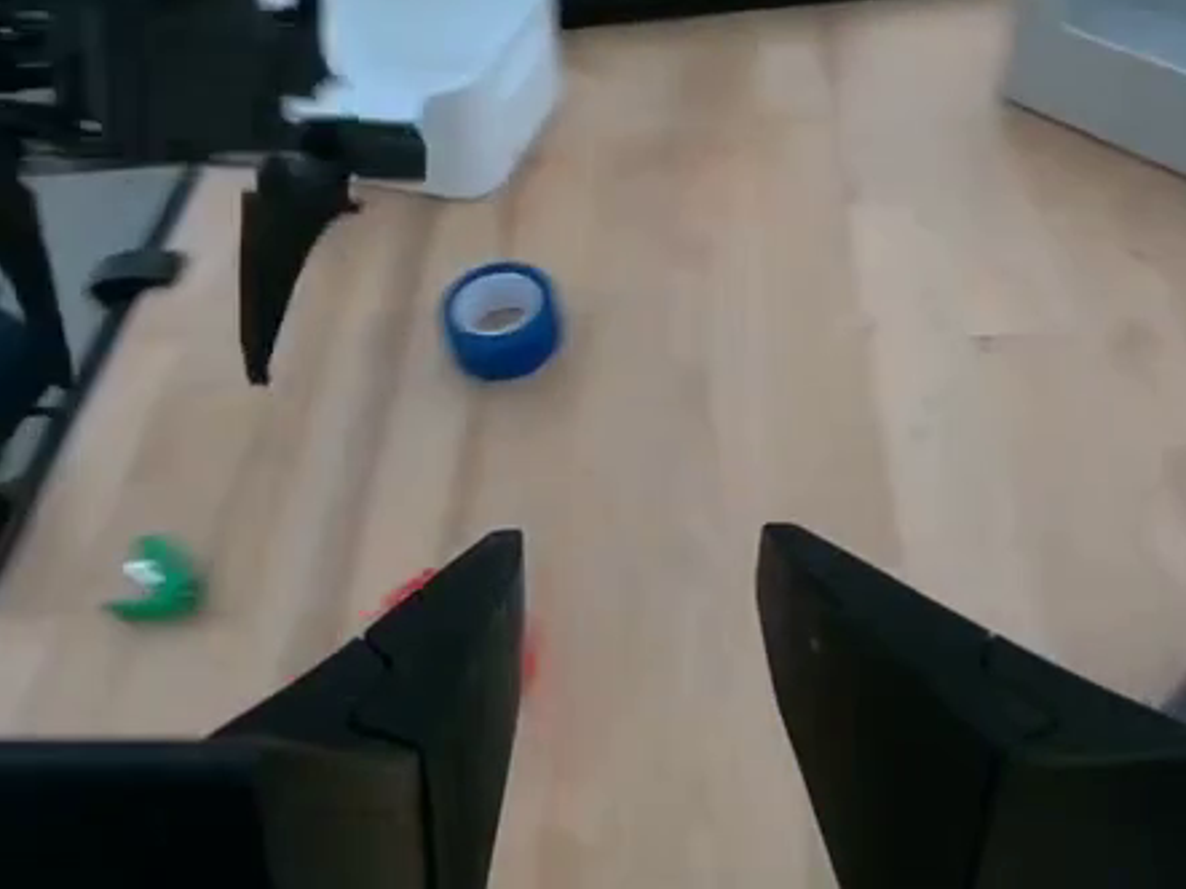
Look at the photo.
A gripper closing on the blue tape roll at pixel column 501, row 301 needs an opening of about 5.7 centimeters.
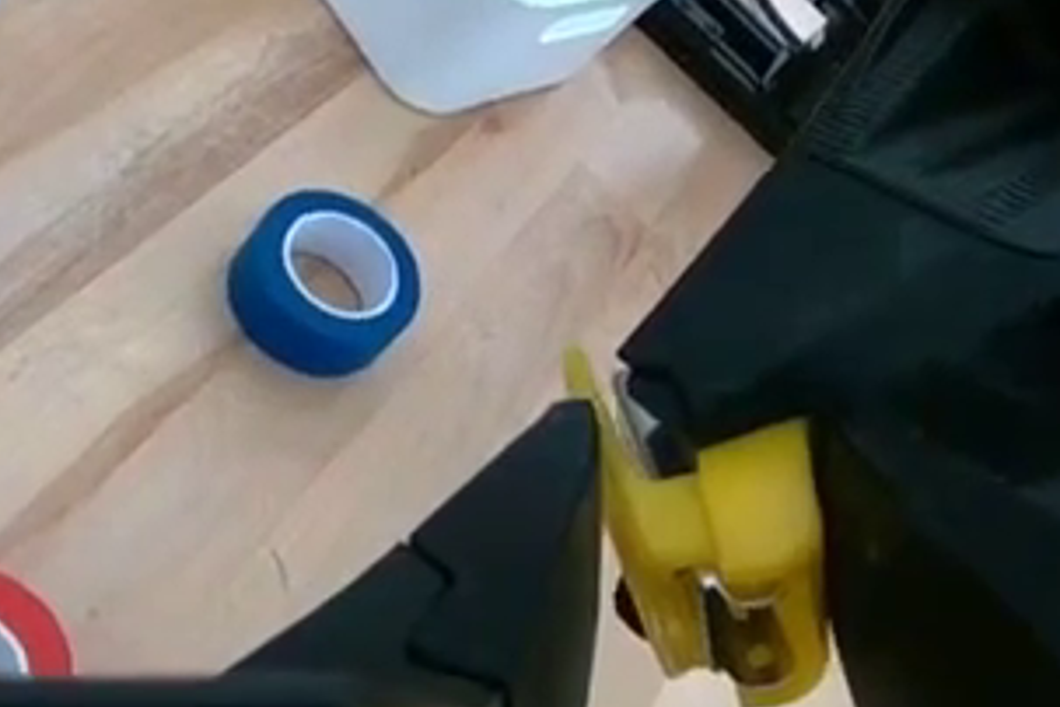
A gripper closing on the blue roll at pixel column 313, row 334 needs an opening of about 6.0 centimeters.
